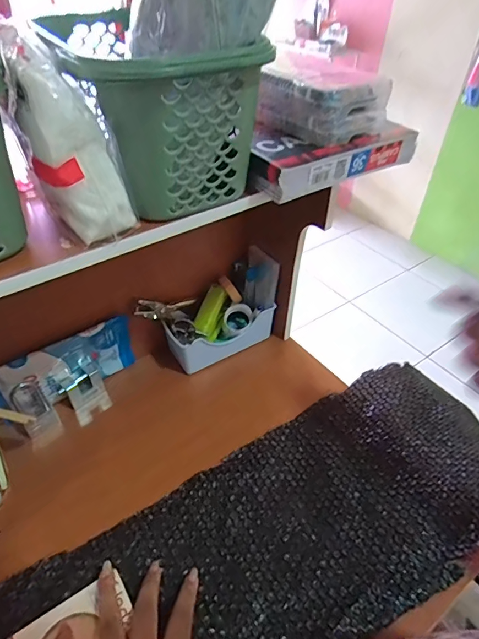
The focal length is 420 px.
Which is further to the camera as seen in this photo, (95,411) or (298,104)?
(95,411)

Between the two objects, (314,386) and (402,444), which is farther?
(314,386)

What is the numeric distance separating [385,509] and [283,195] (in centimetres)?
35.7

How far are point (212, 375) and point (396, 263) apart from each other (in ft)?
5.394

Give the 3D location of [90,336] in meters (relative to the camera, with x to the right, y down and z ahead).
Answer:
(-0.193, 0.022, 0.544)

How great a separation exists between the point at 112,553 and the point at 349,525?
0.828 feet

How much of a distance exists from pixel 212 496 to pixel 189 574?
0.277 ft

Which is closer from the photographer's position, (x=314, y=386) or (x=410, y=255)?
(x=314, y=386)

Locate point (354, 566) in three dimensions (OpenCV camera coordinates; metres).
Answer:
(0.118, 0.251, 0.430)

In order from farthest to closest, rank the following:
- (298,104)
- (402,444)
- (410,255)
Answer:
(410,255), (402,444), (298,104)

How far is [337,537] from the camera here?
451mm

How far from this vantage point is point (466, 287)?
6.048ft

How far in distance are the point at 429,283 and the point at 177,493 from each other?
5.469ft

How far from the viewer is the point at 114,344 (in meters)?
0.587

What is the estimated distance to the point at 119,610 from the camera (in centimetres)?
37.4

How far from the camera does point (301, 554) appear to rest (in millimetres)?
439

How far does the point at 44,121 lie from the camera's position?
251 mm

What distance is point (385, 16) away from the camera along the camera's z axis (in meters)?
1.902

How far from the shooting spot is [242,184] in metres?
0.376

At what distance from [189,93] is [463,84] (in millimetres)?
1905

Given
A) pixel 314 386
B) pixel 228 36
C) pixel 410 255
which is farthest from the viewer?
pixel 410 255

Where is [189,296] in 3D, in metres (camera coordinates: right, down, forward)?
(-0.074, -0.035, 0.627)

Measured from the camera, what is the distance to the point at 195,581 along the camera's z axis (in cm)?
41.4
